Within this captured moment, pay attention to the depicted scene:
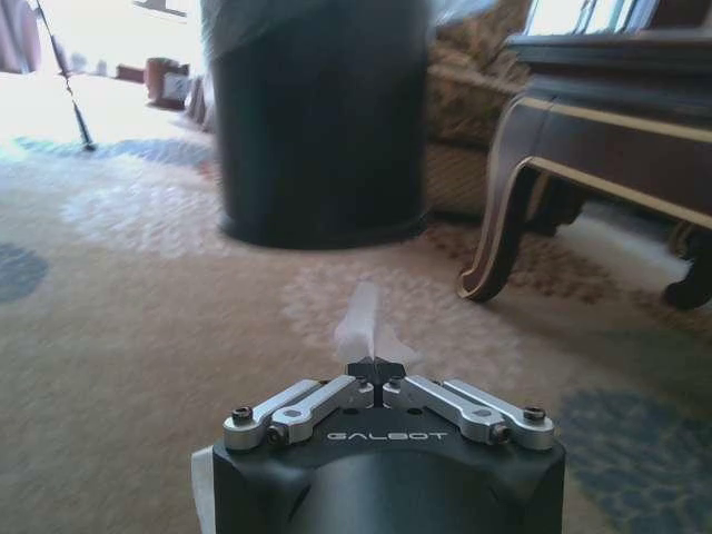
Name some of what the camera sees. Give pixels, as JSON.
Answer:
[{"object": "paper", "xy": [362, 320]}, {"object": "curved table leg", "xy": [501, 223]}, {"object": "bin", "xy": [317, 124]}]

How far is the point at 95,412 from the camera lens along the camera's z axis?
47.8 centimetres

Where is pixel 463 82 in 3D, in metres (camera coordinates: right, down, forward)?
(0.298, -0.495, 1.145)

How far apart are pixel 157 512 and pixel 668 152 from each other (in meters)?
0.70

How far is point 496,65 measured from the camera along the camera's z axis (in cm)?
163.8

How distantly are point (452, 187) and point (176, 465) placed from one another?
114.1 cm

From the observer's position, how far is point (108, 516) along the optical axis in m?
0.38

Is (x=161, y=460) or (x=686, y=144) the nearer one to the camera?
(x=161, y=460)

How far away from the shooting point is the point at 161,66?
2.48m

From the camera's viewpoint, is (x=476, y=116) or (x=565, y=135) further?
(x=476, y=116)

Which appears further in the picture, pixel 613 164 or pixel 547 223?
pixel 547 223

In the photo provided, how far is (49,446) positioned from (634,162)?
0.78m

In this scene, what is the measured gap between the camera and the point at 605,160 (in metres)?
0.63

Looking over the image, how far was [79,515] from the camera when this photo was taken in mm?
377

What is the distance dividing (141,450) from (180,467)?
0.05 meters

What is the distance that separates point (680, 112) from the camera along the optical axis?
53.2 cm

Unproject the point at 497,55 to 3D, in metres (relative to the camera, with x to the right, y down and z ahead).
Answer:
(0.562, -0.822, 1.651)

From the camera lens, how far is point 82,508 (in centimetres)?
38.2
